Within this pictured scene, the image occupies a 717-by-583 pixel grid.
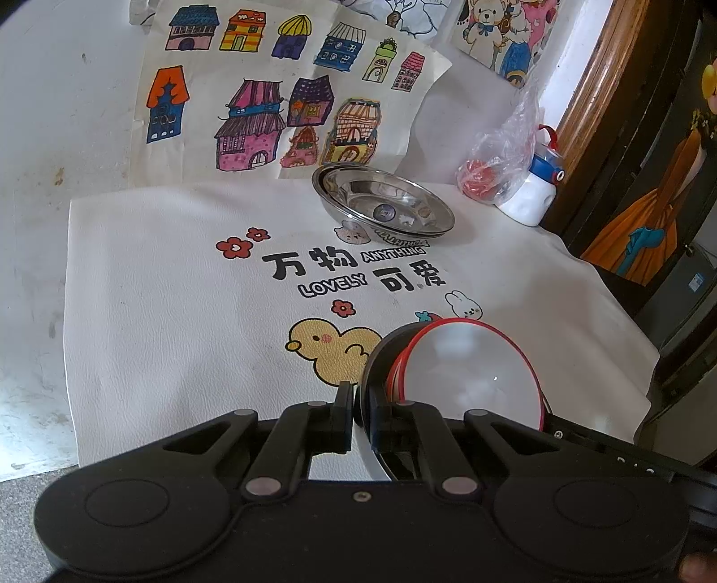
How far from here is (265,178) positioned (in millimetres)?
372

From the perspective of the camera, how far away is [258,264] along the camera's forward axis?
0.262 m

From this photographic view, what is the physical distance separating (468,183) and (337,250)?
0.346 m

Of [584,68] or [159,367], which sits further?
[584,68]

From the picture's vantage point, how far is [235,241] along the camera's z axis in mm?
273

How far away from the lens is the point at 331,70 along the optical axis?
31.1 cm

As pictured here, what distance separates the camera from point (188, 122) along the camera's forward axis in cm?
26.9

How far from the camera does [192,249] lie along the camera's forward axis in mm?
249

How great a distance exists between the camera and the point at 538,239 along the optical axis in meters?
0.543

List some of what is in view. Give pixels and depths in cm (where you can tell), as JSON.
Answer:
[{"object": "white mat", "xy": [156, 314], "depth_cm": 19.6}, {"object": "small rabbit", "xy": [463, 304], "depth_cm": 31.8}, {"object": "white bottle", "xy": [533, 193], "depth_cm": 52.3}, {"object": "clear plastic bag", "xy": [506, 149]}, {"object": "yellow duck", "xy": [332, 347], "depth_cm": 22.9}]

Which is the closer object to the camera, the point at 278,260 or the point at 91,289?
the point at 91,289

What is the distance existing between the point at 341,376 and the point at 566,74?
74.2cm

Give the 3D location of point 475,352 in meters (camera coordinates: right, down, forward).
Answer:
(0.063, 0.024, 0.177)

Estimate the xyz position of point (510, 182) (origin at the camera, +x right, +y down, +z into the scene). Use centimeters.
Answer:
(26.4, -22.2, 52.0)

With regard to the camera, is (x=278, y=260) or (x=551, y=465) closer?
(x=551, y=465)

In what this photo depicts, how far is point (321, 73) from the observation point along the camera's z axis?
11.99 inches

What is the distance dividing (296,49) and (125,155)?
207mm

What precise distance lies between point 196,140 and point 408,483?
1.181 feet
